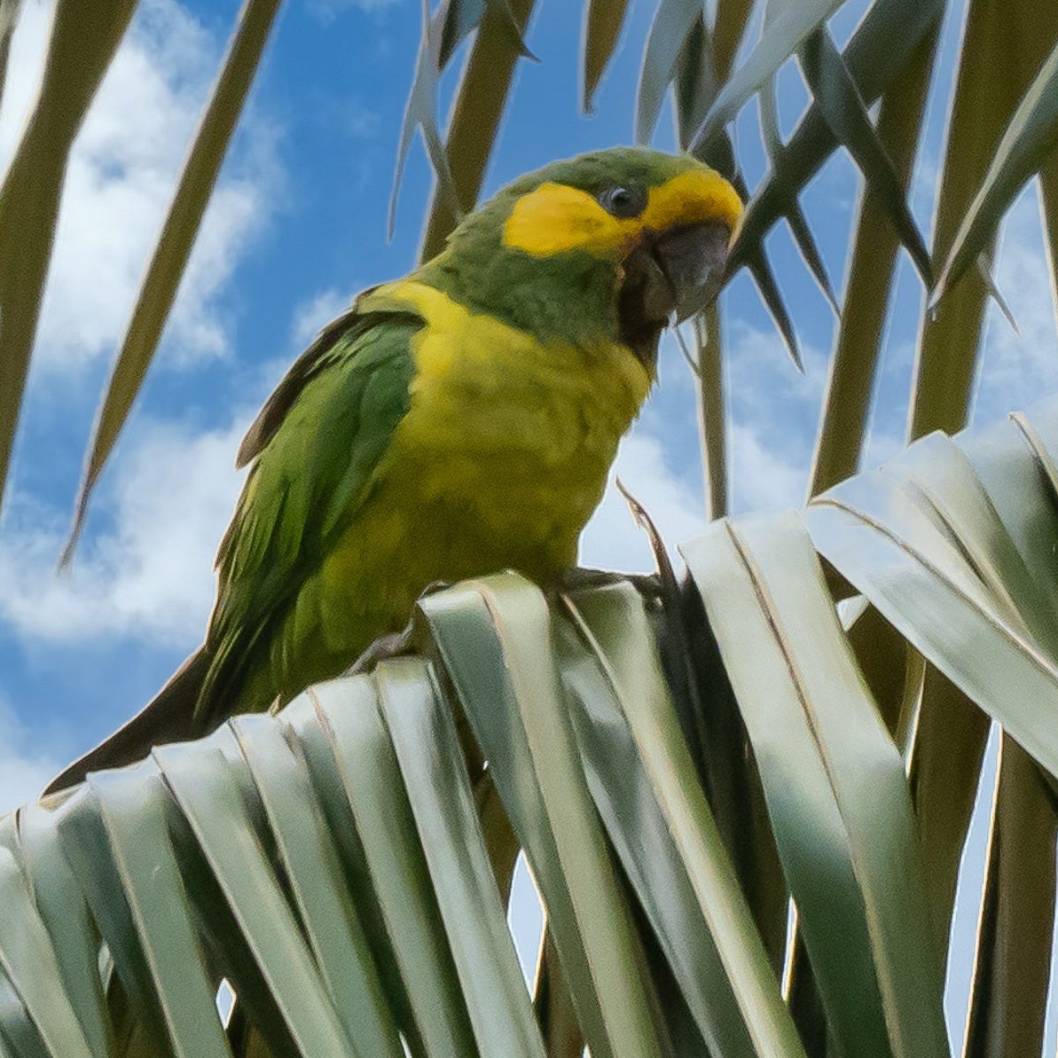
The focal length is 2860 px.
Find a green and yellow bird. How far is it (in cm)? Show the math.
Pixel: (448, 427)
Opposite edges: (63, 786), (702, 166)
Apparent span = √((702 - 63)² + (786 - 166)²) = 890 px
Actual span ≈ 31.0 cm
Depth = focal length × actual span / apparent span = 2860 × 31.0 / 890 = 99.6 cm
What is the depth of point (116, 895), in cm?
57.9
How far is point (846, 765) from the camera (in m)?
0.508
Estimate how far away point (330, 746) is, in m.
0.568
